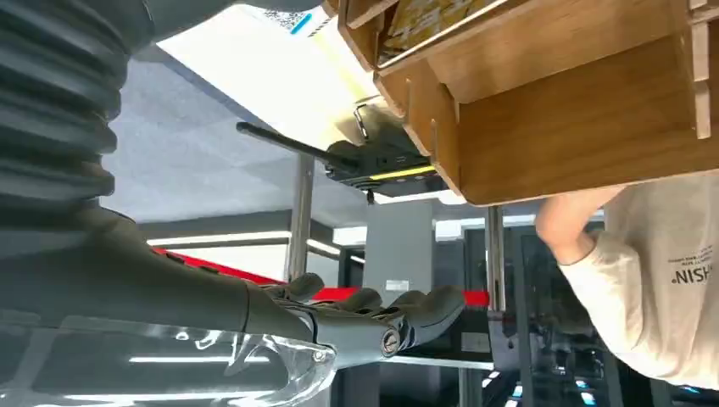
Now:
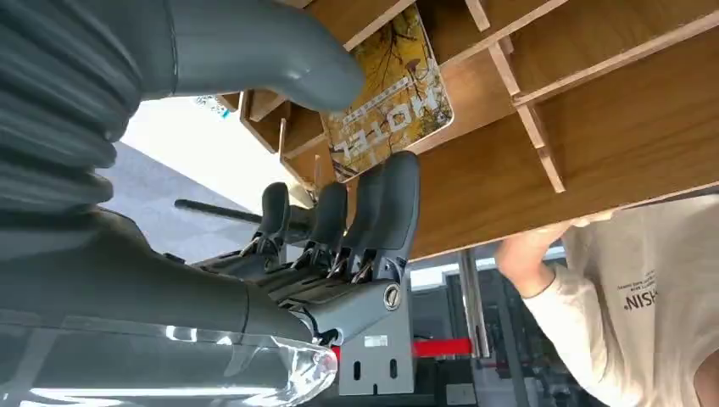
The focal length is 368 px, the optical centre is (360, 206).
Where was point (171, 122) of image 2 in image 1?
[230, 39]
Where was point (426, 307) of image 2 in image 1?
[445, 258]
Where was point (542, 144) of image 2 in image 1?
[706, 76]
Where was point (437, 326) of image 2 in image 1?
[453, 278]
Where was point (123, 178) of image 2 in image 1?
[153, 107]
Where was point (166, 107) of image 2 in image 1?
[227, 20]
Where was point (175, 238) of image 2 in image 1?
[201, 171]
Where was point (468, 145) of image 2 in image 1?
[578, 80]
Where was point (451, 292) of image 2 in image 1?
[468, 246]
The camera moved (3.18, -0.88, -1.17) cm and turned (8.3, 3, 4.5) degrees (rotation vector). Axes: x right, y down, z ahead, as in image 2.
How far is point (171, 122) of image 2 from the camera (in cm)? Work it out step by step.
In image 1: (230, 39)
Lens distortion: small
With the camera's turn undone = (230, 39) rotated by (-8.3, -3, -4.5) degrees = (205, 108)
Shift in x = 205 - 171 = 34 px
Pixels from centre = 205 - 360 = -155 px
Depth = (focal length * move right - pixels from centre * move ahead) / shift = (368 * 3.18 - (-155) * (-1.17)) / 34 = (1170.24 - 181.35) / 34 = 988.89 / 34 = 29.1 cm
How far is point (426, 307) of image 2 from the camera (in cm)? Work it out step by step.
In image 1: (445, 258)
Lens distortion: small
With the camera's turn undone = (445, 258) rotated by (-8.3, -3, -4.5) degrees = (433, 307)
Shift in x = 433 - 426 = 7 px, too small to triangulate
Estimated depth: about 345.9 cm
